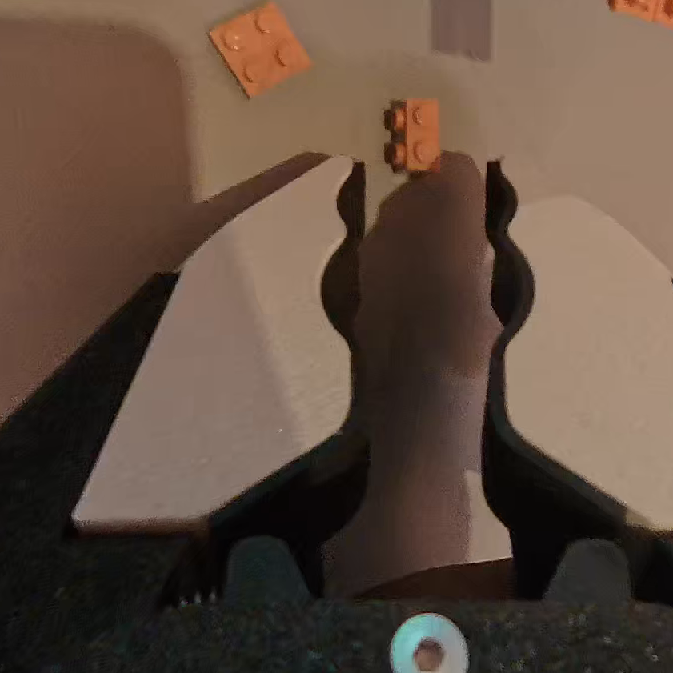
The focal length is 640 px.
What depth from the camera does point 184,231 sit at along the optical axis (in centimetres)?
13.8

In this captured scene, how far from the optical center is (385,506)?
6.08 inches

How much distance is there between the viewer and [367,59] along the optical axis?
142mm

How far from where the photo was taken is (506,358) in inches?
3.17

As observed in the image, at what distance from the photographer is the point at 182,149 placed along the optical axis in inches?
5.34

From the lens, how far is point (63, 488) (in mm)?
74
